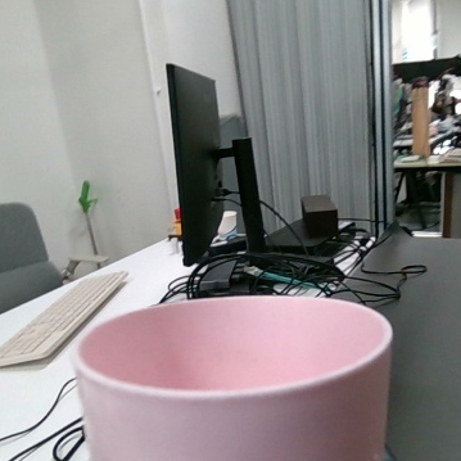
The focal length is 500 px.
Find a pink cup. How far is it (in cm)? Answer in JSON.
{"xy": [236, 408], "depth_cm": 8.1}
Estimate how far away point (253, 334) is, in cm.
14.5
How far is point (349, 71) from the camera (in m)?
2.420
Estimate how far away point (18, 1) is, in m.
2.290
